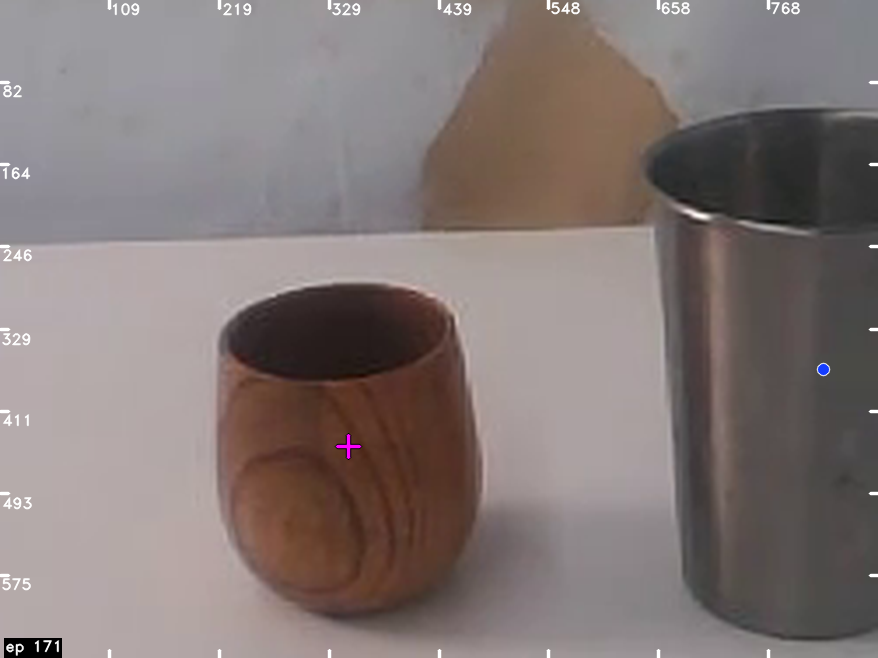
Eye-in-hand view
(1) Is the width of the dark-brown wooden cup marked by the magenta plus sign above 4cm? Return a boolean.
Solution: True
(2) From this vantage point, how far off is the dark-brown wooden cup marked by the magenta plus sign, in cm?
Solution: 44.3cm.
